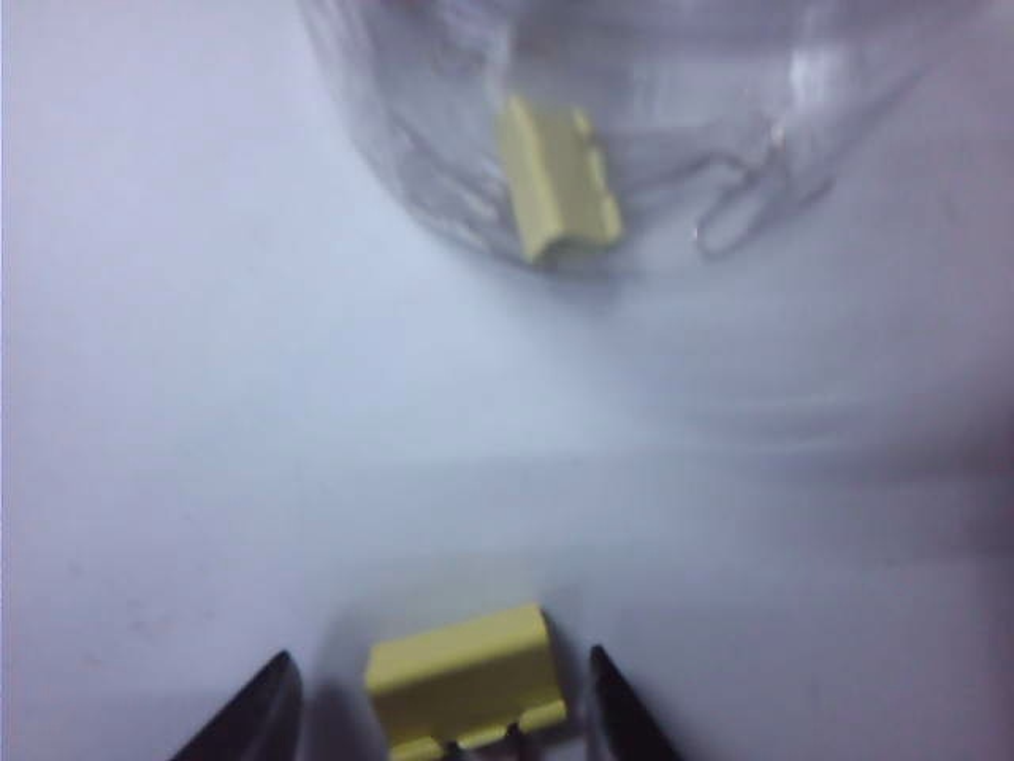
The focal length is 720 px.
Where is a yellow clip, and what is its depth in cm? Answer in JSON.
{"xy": [564, 205], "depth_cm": 11.6}
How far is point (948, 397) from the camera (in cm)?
12.2
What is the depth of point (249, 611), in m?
0.110
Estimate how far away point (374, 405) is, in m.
0.118
